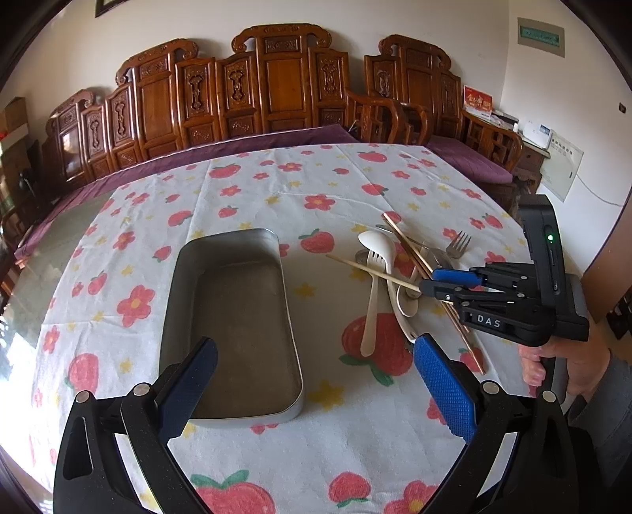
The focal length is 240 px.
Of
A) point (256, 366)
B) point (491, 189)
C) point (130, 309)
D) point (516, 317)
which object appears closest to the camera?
point (516, 317)

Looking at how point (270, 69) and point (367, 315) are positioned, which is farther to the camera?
point (270, 69)

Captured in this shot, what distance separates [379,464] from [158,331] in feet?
0.919

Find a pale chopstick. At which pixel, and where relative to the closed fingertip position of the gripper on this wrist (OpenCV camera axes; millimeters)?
[371, 271], offset (69, -32, 163)

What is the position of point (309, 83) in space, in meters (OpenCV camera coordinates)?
(-0.030, -0.969, 1.001)

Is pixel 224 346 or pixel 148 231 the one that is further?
pixel 148 231

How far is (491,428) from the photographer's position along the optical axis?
0.045 meters

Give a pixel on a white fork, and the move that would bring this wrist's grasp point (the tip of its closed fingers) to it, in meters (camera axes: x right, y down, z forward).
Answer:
(371,301), offset (0.066, 0.003, 0.148)

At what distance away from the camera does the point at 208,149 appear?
976 mm

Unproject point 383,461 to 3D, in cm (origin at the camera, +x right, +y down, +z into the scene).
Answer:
(6.0, 17.0, 16.0)

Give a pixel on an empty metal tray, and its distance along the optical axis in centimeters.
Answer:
[205,316], 26.1 centimeters

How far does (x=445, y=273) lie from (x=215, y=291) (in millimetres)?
272

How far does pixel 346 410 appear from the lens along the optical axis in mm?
196

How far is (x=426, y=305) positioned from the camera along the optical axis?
27.5 centimetres

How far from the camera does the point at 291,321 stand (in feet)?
0.861

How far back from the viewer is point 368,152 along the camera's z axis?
24.14 inches

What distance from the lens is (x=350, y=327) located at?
257 millimetres

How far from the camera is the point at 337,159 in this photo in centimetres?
56.9

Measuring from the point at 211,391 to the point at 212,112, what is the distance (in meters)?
1.288

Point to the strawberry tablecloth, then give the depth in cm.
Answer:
(316, 190), 45.4 cm

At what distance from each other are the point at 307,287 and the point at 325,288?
0.072 ft
